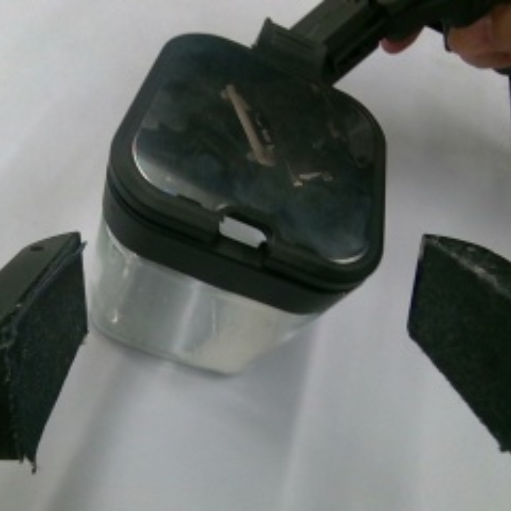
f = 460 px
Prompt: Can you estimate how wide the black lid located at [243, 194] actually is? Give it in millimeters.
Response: It measures about 70 millimeters.

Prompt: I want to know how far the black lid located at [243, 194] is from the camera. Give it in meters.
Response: 0.113 meters from the camera.

